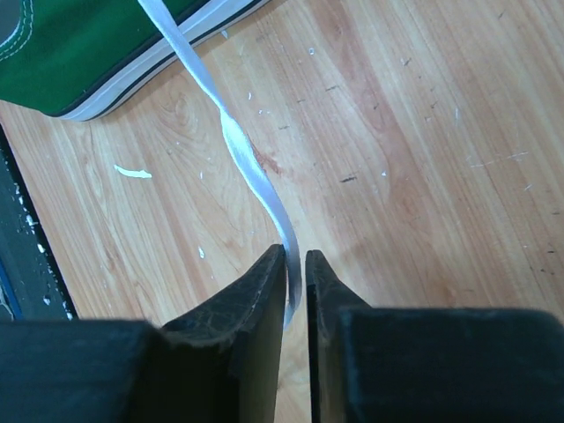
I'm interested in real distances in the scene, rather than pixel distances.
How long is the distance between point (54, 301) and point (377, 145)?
0.932 feet

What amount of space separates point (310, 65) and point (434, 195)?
0.09 metres

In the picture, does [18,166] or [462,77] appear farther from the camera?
[18,166]

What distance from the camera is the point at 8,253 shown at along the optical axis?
1.091 feet

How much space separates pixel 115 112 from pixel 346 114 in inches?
6.20

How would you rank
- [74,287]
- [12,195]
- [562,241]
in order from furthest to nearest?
[12,195] > [74,287] > [562,241]

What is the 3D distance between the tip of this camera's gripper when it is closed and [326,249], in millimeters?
47

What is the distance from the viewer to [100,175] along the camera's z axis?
0.27 meters

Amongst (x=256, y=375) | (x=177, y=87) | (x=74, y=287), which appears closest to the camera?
(x=256, y=375)

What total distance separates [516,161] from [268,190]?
11.8cm

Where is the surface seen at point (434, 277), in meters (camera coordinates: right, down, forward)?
(0.070, 0.030, 0.169)

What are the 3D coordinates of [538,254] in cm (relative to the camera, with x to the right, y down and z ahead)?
(10.6, 1.8, 14.7)

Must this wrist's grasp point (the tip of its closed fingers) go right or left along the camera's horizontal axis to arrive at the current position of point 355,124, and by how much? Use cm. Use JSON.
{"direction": "right", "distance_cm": 3.0}

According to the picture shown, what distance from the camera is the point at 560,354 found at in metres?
0.03

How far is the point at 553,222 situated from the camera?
0.14 m

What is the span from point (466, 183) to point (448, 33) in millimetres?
64

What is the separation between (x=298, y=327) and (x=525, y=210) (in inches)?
4.96

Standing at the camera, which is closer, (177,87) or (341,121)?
(341,121)

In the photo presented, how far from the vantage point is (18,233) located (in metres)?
0.32

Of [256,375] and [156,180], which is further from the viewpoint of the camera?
[156,180]

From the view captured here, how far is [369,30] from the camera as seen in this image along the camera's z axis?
16.7 centimetres

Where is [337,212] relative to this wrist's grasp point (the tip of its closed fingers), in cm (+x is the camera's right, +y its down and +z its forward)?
(2.3, -1.6, 3.7)

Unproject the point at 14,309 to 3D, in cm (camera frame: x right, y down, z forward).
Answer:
(-22.4, 8.3, 33.4)

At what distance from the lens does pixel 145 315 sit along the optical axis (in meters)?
0.26

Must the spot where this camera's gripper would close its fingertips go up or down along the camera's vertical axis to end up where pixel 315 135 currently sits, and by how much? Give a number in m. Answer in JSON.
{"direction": "up", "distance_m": 0.055}

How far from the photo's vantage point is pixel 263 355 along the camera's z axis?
9.4 cm

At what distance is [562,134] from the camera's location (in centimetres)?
13.8
